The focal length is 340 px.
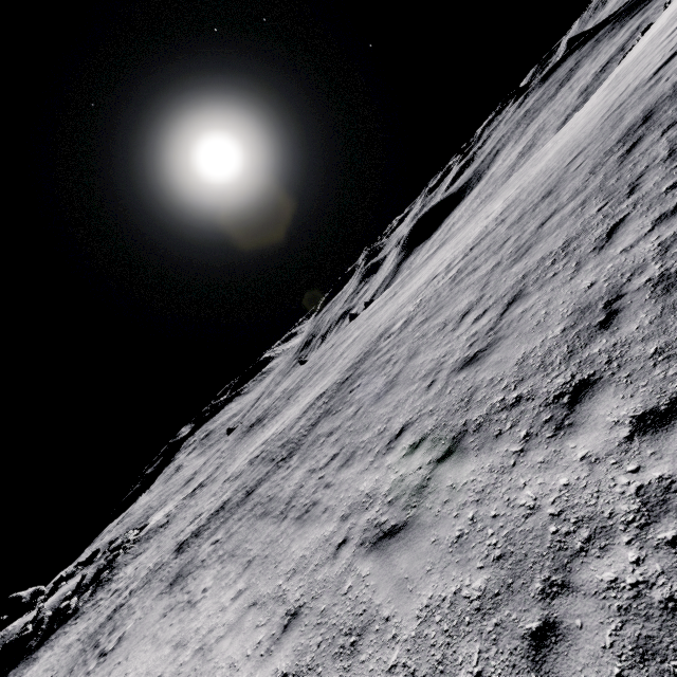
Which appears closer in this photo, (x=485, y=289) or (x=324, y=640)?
(x=324, y=640)

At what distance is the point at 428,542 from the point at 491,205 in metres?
22.4

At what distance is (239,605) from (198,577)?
5.32 metres

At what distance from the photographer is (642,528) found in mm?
2793

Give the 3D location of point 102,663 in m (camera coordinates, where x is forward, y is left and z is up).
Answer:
(11.84, 8.27, -11.38)

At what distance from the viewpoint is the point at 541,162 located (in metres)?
18.0

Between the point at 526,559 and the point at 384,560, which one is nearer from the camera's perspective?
the point at 526,559

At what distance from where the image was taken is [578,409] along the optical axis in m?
4.21

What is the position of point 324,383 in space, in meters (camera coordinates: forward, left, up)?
(23.16, 0.98, -3.08)

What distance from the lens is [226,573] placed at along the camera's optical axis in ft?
33.0

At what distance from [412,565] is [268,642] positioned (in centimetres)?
335

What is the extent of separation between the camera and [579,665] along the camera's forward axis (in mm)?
2488

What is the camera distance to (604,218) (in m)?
7.12

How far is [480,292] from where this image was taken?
34.0ft

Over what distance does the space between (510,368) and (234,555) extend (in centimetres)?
1023

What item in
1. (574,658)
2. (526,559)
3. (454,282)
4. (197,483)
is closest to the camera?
(574,658)

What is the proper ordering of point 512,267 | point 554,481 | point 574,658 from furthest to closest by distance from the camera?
point 512,267
point 554,481
point 574,658

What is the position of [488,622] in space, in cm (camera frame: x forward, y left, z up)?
(321, -142, -270)

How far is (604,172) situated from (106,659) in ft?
72.1

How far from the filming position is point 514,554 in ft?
11.5

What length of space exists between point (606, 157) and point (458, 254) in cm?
847

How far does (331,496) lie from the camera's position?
8.33 metres

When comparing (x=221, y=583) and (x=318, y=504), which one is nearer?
(x=318, y=504)
